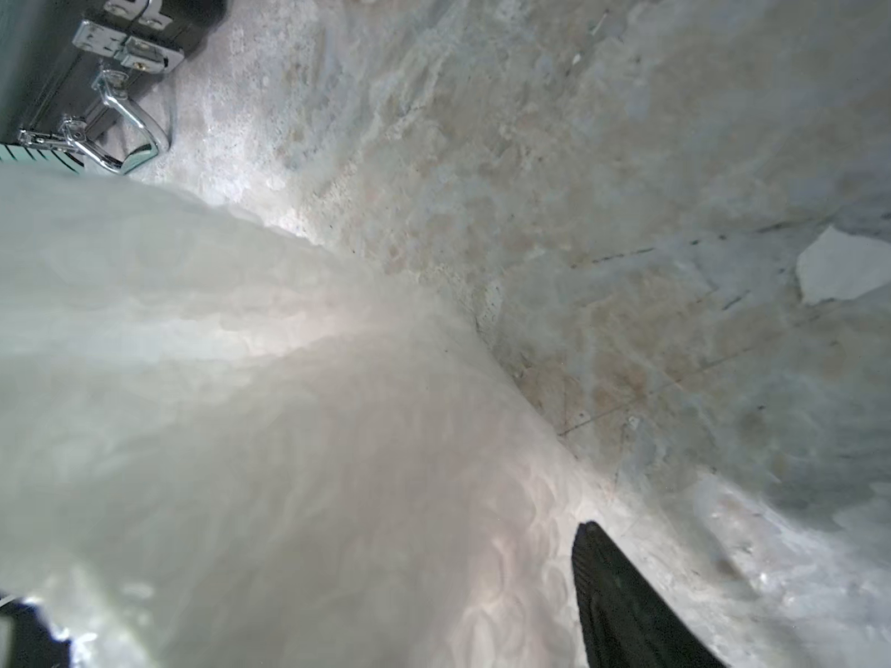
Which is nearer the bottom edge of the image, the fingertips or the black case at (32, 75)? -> The fingertips
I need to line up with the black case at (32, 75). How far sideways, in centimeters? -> Left: 25.2 centimeters
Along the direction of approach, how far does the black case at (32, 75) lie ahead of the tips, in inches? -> 7.7 inches
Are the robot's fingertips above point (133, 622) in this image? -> Yes
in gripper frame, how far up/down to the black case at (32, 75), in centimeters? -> Up: 11.5 centimeters
